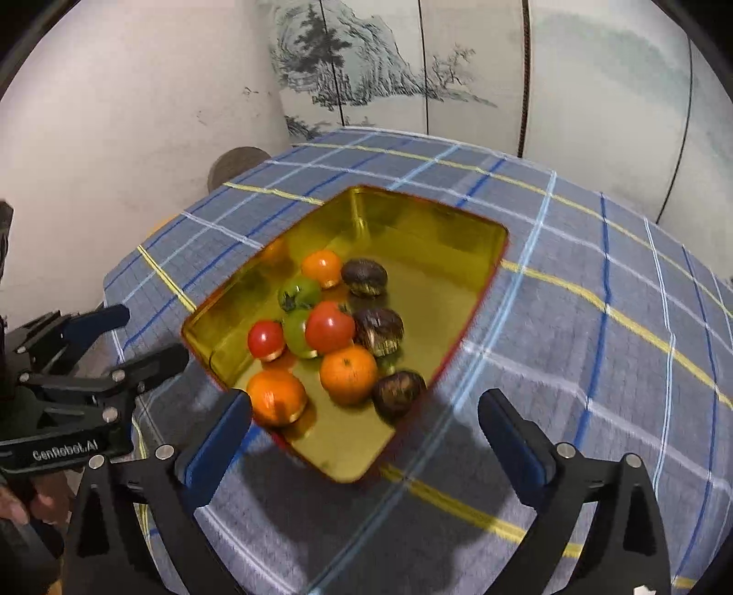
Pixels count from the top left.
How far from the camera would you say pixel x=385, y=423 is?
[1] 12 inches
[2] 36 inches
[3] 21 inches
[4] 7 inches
[4]
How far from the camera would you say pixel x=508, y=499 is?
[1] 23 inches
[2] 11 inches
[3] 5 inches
[3]
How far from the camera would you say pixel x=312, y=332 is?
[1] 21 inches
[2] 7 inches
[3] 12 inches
[2]
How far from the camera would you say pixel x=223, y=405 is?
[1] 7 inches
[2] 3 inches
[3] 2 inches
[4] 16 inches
[2]
